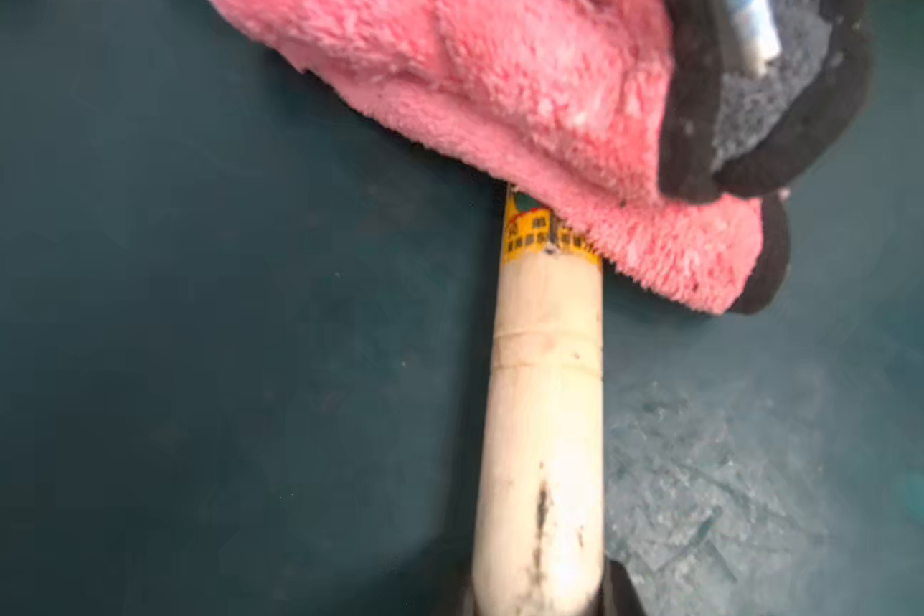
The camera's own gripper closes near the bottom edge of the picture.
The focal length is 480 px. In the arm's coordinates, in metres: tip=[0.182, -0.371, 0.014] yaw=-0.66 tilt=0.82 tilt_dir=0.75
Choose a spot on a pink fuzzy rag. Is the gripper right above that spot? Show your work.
Pink fuzzy rag: pixel (483, 79)
Going straight down, the gripper lands at: (532, 599)
Offset right in the image ≈ -0.015 m
Offset up in the image ≈ 0.081 m
Image right, in the arm's axes = (cos(yaw), sin(yaw)) = (cos(-0.66), sin(-0.66)) = (0.790, -0.613)
Image up, in the arm's axes = (-sin(yaw), cos(yaw)) = (0.613, 0.790)
Move = offset right · image right + offset up · image up = -0.015 · (0.790, -0.613) + 0.081 · (0.613, 0.790) = (0.038, 0.073) m
Goal = tip + move = (0.182, -0.371) + (0.038, 0.073) = (0.220, -0.298) m
Length of the move = √(0.038² + 0.073²) = 0.082 m
Lined up (within 0.02 m)? 0.082 ≥ 0.02, so no
